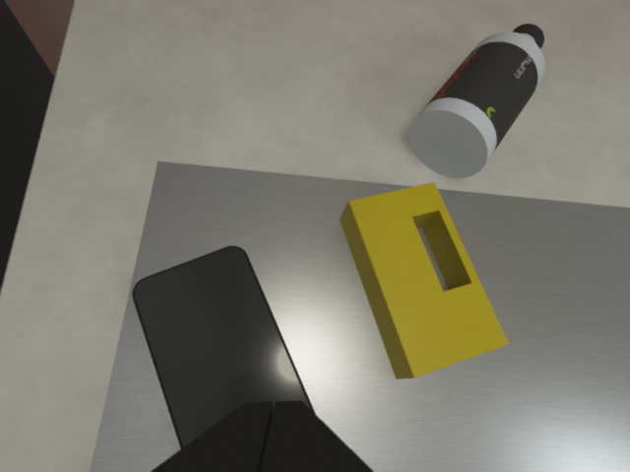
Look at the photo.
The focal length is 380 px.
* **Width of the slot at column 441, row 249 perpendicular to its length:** 2.2 centimeters
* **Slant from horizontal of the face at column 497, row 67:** 9 degrees
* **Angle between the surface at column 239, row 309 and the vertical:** 90 degrees
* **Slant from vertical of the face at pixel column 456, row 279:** 0 degrees
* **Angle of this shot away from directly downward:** 23 degrees
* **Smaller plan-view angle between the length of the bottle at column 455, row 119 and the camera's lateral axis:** 53 degrees
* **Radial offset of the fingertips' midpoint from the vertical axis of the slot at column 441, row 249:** 14.8 centimeters
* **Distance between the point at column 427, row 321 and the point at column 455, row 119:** 14.1 centimeters
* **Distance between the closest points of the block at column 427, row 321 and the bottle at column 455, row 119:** 3.3 centimeters
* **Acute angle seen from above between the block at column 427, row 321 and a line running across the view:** 73 degrees
